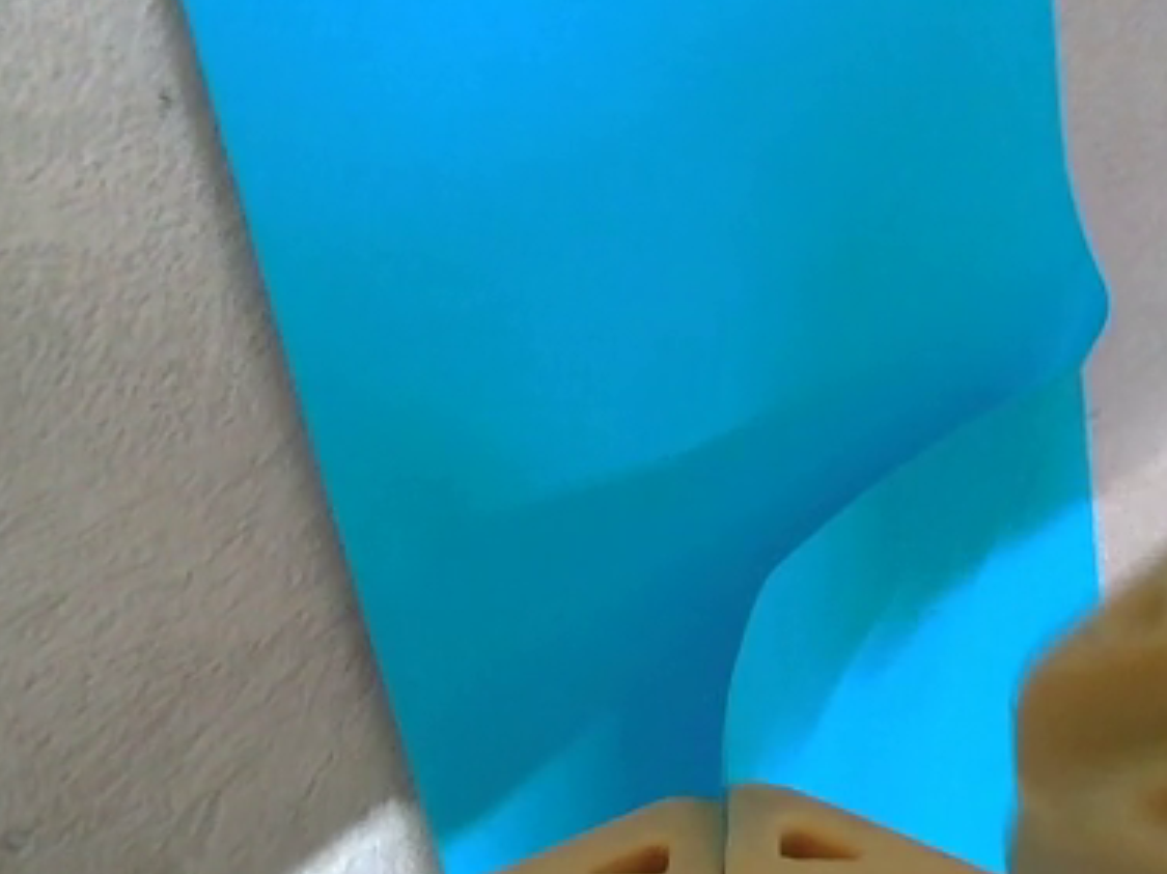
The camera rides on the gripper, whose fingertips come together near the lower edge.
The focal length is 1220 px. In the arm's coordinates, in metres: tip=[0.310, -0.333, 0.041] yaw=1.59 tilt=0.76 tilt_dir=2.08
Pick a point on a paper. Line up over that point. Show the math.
Paper: pixel (630, 135)
Going straight down, the gripper lands at: (559, 752)
Offset right in the image ~ 0.007 m
Offset up in the image ~ 0.056 m
Image right, in the arm's axes = (cos(yaw), sin(yaw)) = (cos(1.59), sin(1.59)) = (-0.019, 1.000)
Image up, in the arm's axes = (-sin(yaw), cos(yaw)) = (-1.000, -0.019)
Move = offset right * image right + offset up * image up = 0.007 * (-0.019, 1.000) + 0.056 * (-1.000, -0.019) = (-0.056, 0.006) m
Target = tip + move = (0.310, -0.333) + (-0.056, 0.006) = (0.254, -0.327) m
Length of the move = sqrt((-0.056)**2 + 0.006**2) = 0.056 m
Lined up before moving (within 0.02 m)? 0.056 >= 0.02, so no
